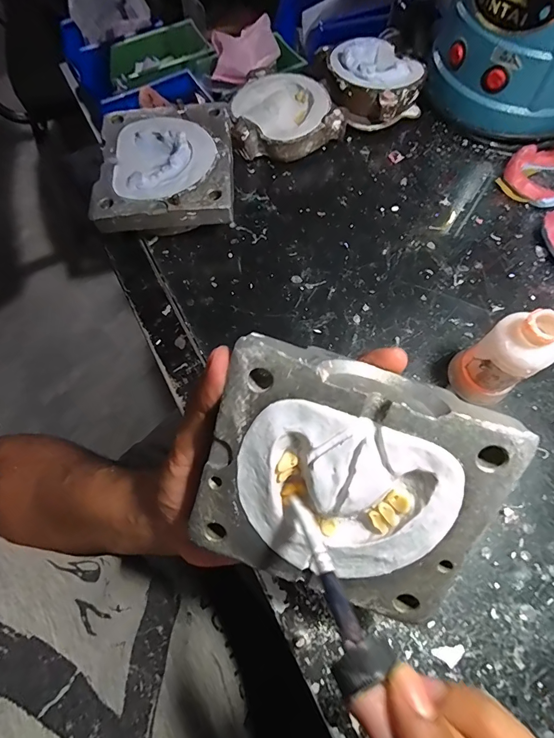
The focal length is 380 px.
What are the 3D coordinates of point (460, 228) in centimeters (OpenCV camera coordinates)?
(16.4, -12.6, 34.3)

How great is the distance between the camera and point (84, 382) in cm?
114.4

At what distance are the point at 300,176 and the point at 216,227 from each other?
10.4cm

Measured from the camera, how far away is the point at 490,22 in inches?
12.74

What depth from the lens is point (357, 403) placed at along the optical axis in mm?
158

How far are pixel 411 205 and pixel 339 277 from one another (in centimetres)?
10.4

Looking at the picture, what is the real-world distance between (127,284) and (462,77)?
0.362 metres

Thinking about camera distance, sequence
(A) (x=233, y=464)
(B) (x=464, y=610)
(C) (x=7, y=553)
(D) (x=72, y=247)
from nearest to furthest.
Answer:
1. (A) (x=233, y=464)
2. (C) (x=7, y=553)
3. (B) (x=464, y=610)
4. (D) (x=72, y=247)

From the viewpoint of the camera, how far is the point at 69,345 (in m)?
1.252

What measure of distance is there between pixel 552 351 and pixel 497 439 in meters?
0.106

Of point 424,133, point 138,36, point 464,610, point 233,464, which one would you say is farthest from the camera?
point 138,36

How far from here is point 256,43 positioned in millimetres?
569

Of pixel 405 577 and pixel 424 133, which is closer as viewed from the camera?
pixel 405 577

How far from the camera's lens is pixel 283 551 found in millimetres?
190

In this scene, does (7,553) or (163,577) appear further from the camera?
(163,577)

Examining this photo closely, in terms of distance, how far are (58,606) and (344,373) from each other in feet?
0.627

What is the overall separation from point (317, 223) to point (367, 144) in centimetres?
10.9

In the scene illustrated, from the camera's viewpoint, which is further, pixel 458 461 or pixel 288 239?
pixel 288 239

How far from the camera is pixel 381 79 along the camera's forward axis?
362 millimetres

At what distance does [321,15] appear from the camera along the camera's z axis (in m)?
0.596

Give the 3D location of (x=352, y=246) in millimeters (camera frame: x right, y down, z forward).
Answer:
(67, -108, 338)

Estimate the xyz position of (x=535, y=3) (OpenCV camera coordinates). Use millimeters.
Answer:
(197, -279, 292)

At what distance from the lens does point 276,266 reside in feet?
1.092
